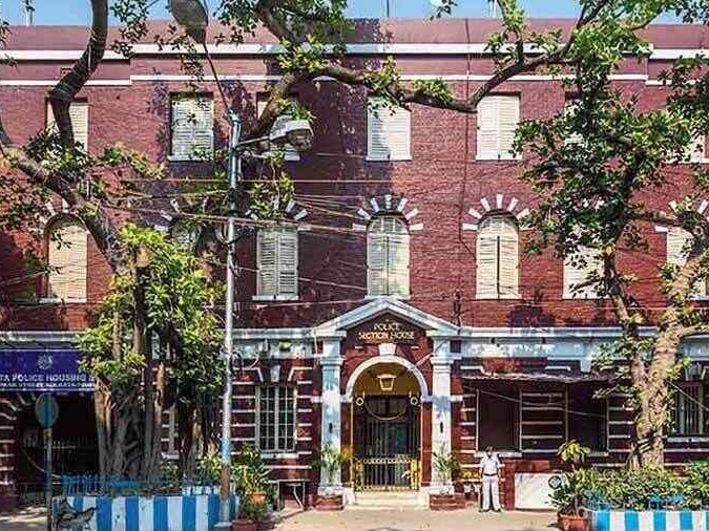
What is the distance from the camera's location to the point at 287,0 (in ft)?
82.4

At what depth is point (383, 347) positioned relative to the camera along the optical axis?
28959mm

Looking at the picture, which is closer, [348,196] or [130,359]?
[130,359]

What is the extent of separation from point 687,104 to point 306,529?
41.2 feet

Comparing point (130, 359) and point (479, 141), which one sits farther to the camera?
point (479, 141)

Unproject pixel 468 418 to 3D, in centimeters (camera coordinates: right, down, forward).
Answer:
(298, 397, 2901)

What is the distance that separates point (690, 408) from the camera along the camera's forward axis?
1146 inches

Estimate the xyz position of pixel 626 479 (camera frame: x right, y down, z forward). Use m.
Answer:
(5.52, 4.34, 22.57)

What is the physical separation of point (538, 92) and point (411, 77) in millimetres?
3427

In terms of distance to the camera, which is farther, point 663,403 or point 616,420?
point 616,420

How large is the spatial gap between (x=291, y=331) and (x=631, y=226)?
359 inches

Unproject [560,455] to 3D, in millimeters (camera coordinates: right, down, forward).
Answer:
(5031, 4659, 27227)

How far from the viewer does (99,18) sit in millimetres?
22886

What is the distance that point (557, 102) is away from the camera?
97.8 ft

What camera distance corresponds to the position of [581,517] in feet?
75.1

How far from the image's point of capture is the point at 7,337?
29.8 metres

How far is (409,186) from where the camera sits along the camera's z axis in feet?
97.7

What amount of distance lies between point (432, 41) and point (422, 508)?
12.3m

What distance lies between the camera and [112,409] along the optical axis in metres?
22.5

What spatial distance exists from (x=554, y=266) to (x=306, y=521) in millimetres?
9352

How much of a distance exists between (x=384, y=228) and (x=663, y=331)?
903 cm
